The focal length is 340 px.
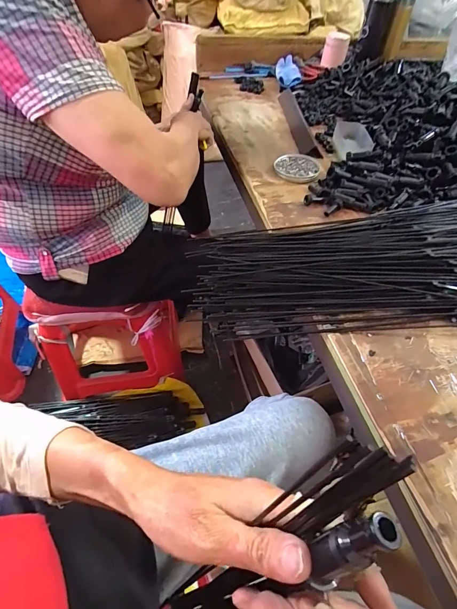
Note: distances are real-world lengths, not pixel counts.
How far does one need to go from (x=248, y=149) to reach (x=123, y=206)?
11.37 inches

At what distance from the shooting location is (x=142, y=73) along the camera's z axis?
1.883m

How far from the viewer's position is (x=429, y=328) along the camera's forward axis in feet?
1.446

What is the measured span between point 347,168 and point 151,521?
25.23 inches

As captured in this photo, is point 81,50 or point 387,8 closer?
point 81,50

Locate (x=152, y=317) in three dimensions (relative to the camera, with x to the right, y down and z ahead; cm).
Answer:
(-19.7, 3.4, 88.1)

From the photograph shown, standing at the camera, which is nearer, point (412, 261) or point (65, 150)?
point (412, 261)

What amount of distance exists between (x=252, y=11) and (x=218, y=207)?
911mm

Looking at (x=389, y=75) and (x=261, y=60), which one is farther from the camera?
(x=261, y=60)

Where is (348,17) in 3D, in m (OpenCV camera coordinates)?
(0.592, -1.418, 1.680)

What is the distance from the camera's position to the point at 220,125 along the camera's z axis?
0.779 m

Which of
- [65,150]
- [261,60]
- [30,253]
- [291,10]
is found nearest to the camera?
[65,150]

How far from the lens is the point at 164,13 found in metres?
1.740

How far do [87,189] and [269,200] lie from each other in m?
0.339

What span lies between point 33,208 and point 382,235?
593 millimetres

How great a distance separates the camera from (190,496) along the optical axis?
20.7 centimetres

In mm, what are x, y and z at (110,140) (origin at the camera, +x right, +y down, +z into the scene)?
(-166, -231, 479)

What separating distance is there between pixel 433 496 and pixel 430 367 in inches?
5.75

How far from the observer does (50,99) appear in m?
0.457

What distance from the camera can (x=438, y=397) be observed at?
38.5 centimetres

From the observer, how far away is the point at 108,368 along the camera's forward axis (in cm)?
116.8

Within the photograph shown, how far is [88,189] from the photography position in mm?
635

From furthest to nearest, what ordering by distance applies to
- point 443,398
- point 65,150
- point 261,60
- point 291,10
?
point 291,10, point 261,60, point 65,150, point 443,398
